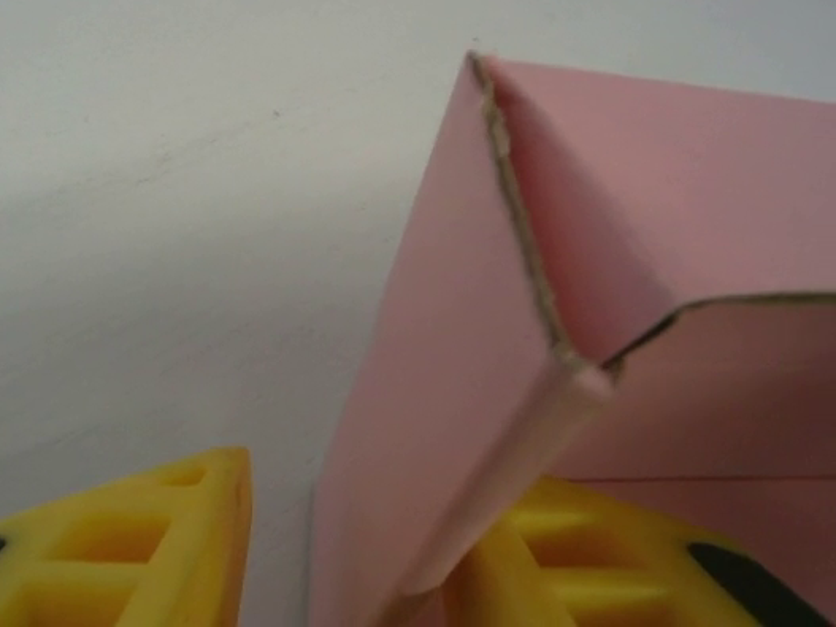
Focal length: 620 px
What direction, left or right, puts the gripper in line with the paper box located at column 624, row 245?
right

